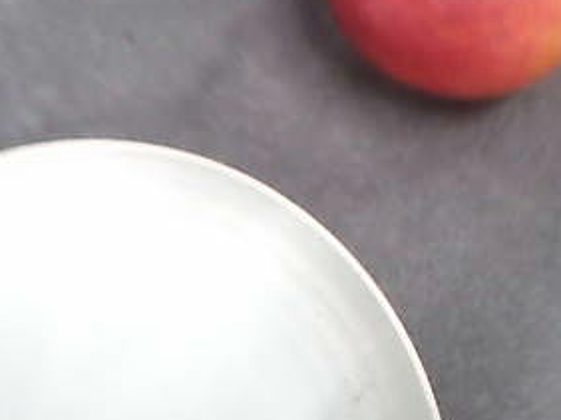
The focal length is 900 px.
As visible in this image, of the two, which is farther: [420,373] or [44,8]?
[44,8]

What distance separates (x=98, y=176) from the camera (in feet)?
0.871

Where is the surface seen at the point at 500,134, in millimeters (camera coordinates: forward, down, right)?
(272, -23, 66)

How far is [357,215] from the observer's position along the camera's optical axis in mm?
272

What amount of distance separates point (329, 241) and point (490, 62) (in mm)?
63

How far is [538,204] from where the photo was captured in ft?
0.867

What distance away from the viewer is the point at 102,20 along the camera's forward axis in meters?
0.303

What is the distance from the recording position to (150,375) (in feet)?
0.867

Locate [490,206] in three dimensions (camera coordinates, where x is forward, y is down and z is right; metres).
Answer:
(0.266, -0.001, 0.062)

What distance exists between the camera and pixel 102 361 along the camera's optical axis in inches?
10.54

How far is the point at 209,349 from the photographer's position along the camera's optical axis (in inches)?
10.35

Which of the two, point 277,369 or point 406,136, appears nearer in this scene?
point 277,369

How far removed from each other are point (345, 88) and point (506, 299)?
0.081 metres

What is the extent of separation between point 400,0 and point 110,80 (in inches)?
4.33

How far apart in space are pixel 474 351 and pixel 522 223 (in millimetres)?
40

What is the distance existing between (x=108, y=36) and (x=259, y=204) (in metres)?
0.091

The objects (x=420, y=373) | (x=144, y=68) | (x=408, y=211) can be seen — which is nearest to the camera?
(x=420, y=373)

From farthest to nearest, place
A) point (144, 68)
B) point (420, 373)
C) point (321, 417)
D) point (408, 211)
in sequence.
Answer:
point (144, 68) → point (408, 211) → point (321, 417) → point (420, 373)

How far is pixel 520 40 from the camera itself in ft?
0.751

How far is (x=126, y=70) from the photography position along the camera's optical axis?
11.67 inches

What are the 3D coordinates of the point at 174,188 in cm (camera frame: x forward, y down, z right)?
(26.2, -0.6, -3.1)

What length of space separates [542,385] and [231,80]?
0.132 m
